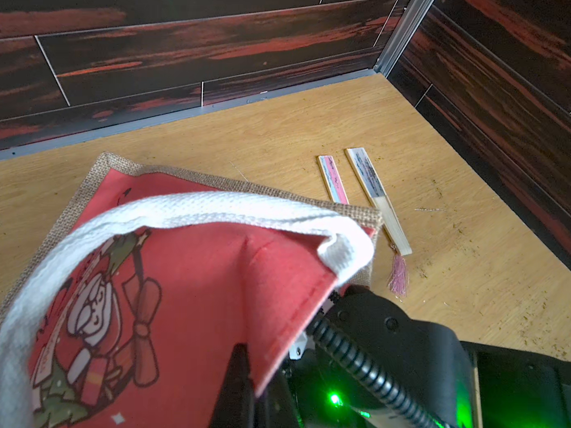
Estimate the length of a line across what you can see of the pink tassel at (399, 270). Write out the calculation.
Actual span ≈ 6.1 cm
Opposite edges: (396, 295), (402, 255)
Span in the image = √((402 − 396)² + (295 − 255)²) = 40 px
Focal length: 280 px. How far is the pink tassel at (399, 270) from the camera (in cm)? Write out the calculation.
Distance from the camera = focal length × actual span / span in the image = 280 × 6.1 / 40 = 42.7 cm
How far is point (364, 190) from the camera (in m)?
0.497
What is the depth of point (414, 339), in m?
0.146
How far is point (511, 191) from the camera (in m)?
0.566
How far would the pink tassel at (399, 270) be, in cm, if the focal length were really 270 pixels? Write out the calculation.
Distance from the camera = focal length × actual span / span in the image = 270 × 6.1 / 40 = 41.2 cm
